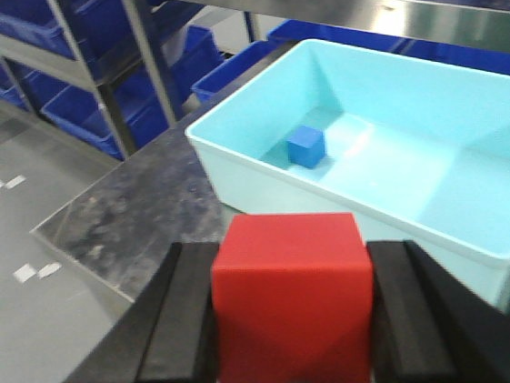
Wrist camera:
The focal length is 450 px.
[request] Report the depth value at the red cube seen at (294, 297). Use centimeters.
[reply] 9.4 centimeters.
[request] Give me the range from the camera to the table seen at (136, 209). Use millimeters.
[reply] 529 millimeters.
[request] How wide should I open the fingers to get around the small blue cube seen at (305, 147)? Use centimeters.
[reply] 4.5 centimeters.
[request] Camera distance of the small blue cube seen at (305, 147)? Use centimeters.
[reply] 52.3 centimeters.
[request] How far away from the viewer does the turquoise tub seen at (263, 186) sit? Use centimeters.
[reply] 43.6 centimeters.
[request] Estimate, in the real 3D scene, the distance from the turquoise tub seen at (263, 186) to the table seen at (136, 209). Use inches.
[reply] 7.2 inches.
